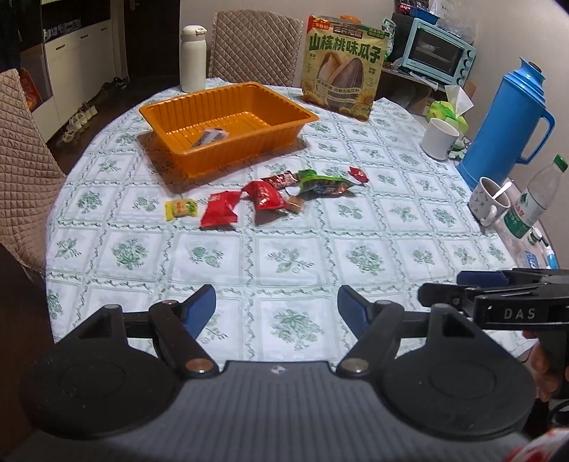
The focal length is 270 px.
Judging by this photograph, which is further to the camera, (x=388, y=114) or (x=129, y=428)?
(x=388, y=114)

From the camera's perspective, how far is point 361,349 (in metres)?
0.067

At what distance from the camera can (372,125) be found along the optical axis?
61.3 centimetres

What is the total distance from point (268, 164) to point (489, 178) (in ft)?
1.649

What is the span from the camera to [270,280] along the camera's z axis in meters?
0.296

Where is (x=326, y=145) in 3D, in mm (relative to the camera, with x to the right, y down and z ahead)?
(96, -158, 507)

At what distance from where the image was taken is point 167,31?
7.052ft

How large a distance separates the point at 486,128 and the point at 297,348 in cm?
59.7

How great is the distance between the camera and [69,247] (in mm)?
277

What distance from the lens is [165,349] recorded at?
0.068m

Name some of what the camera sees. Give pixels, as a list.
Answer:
- orange tray [227, 124]

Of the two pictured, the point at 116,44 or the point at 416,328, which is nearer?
the point at 416,328

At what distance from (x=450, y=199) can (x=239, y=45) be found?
3.714 feet

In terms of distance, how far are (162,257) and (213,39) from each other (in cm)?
116.9

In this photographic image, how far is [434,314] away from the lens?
0.262 ft

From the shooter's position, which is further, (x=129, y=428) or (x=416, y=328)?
(x=416, y=328)

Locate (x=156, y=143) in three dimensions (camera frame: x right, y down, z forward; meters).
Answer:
(-0.225, -0.151, 0.441)

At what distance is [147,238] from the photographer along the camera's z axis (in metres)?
0.308
